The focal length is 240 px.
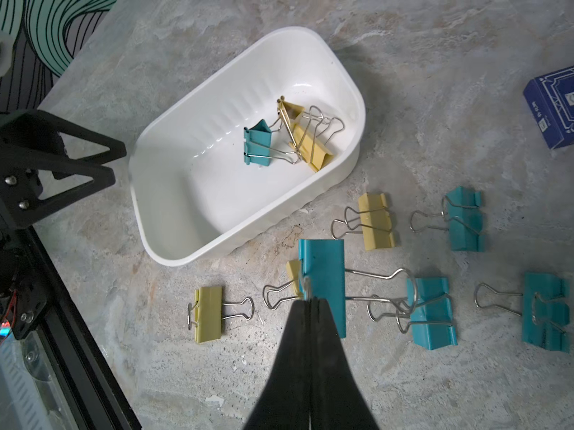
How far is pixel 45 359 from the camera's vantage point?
0.369 m

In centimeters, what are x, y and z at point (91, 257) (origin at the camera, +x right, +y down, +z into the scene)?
(-28.1, 5.7, 37.6)

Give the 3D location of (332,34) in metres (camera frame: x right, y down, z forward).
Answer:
(0.062, -0.226, 0.317)

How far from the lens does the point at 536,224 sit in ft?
0.611

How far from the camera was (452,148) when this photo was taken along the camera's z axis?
225 millimetres

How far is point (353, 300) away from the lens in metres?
0.225

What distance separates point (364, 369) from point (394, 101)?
0.841ft

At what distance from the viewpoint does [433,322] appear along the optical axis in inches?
7.28

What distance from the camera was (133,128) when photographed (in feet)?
1.376

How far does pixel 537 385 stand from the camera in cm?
16.4

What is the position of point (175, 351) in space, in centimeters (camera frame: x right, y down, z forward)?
(-12.2, 14.2, 28.3)

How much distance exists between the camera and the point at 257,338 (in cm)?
25.2

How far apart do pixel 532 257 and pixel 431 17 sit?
0.269 metres

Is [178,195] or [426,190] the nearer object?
[426,190]

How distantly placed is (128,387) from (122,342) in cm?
4.8

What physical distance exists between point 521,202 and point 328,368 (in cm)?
24.0

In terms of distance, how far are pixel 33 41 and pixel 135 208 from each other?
1.765 feet

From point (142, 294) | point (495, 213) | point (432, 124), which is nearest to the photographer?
point (495, 213)

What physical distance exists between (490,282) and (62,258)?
0.549 metres

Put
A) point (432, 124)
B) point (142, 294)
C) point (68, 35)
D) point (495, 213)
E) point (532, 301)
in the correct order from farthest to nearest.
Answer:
point (68, 35) → point (142, 294) → point (432, 124) → point (495, 213) → point (532, 301)

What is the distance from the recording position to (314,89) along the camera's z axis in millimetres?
282

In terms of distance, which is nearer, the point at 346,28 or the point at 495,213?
the point at 495,213

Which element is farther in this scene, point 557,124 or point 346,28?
point 346,28
